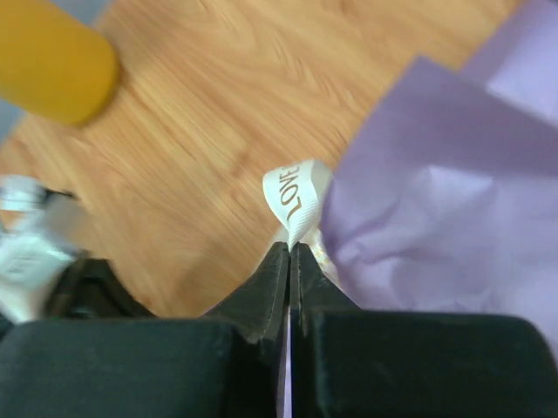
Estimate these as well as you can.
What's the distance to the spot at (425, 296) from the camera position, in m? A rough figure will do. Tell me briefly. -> Roughly 0.23 m from the viewpoint.
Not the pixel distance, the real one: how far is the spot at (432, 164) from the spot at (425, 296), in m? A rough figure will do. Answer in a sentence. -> That's roughly 0.08 m.
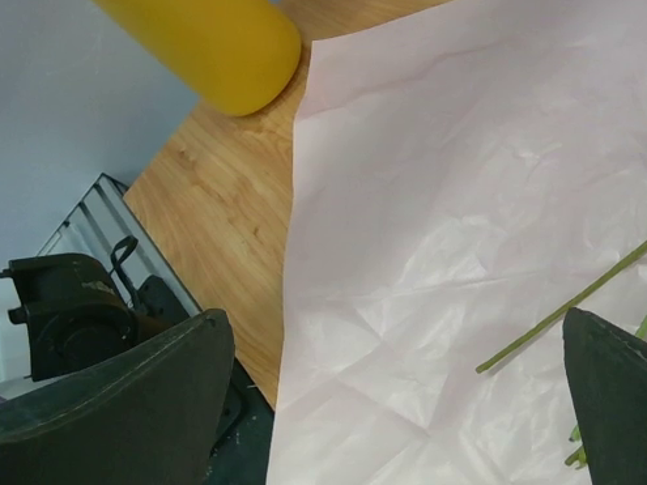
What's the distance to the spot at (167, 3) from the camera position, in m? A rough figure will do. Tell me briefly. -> Roughly 0.49 m from the viewpoint.
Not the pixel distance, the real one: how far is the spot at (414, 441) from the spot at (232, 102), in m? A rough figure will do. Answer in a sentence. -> That's roughly 0.38 m.
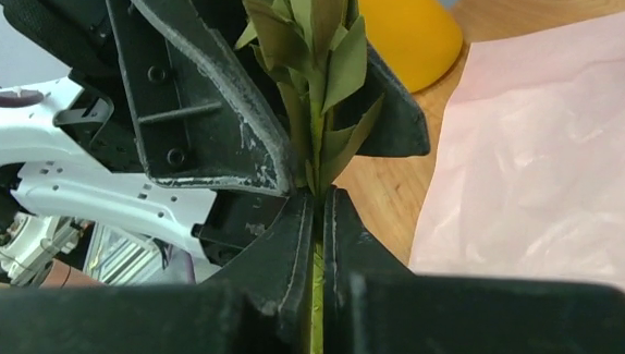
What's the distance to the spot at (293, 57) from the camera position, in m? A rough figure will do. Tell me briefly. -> Roughly 0.14 m from the viewpoint.
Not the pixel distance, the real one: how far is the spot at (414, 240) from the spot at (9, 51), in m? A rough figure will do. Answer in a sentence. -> That's roughly 0.57 m.
